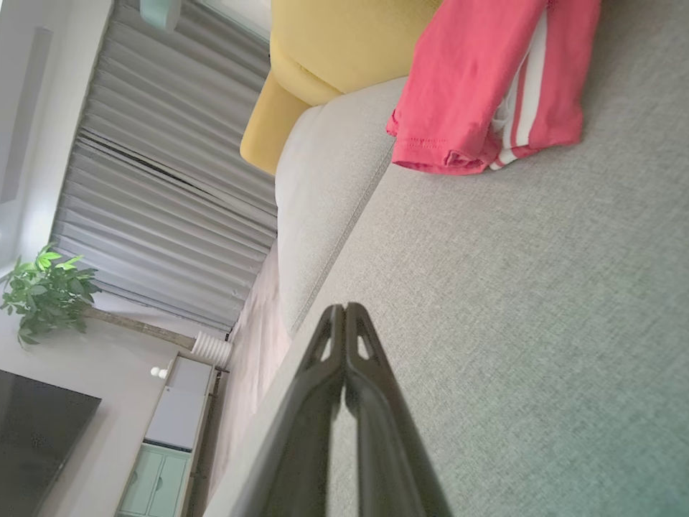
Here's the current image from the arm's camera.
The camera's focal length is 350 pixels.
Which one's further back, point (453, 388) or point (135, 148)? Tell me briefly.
Probably point (135, 148).
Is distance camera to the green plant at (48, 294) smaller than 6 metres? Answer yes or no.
yes
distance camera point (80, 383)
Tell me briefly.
That's 2.61 metres.
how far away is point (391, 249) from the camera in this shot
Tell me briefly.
Close to 0.30 metres.
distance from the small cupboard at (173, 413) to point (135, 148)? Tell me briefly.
My estimate is 2.44 metres.
